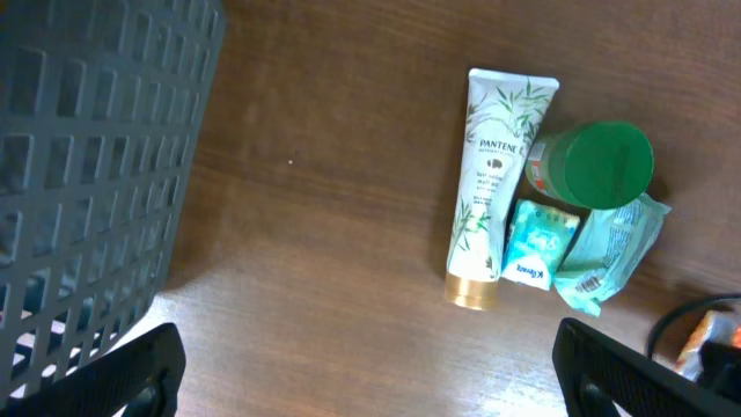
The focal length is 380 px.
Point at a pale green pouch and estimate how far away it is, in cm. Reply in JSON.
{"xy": [618, 235], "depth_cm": 32.9}
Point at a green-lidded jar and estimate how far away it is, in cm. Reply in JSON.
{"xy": [591, 162], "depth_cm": 27.4}
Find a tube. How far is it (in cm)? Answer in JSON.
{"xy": [511, 97], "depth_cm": 32.6}
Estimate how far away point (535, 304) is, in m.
0.379
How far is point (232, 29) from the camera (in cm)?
35.2
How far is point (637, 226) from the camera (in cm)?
32.7
